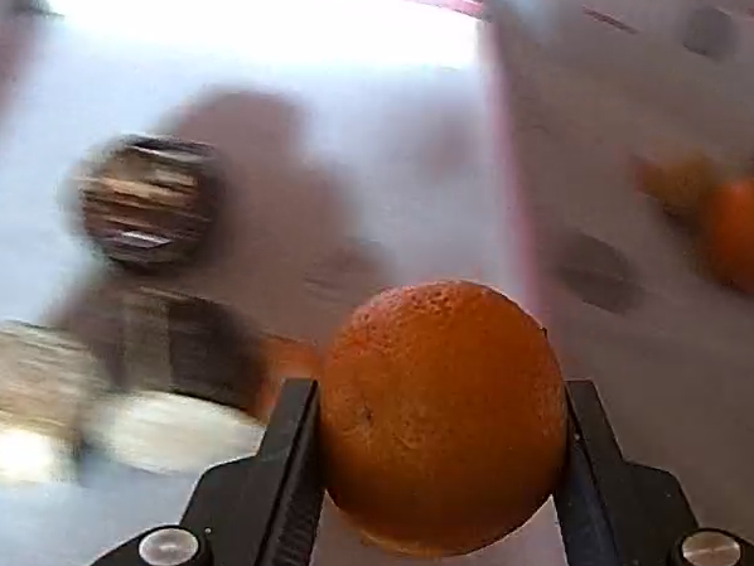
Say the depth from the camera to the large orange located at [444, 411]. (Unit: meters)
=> 0.098 m
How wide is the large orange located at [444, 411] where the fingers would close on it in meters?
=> 0.034 m
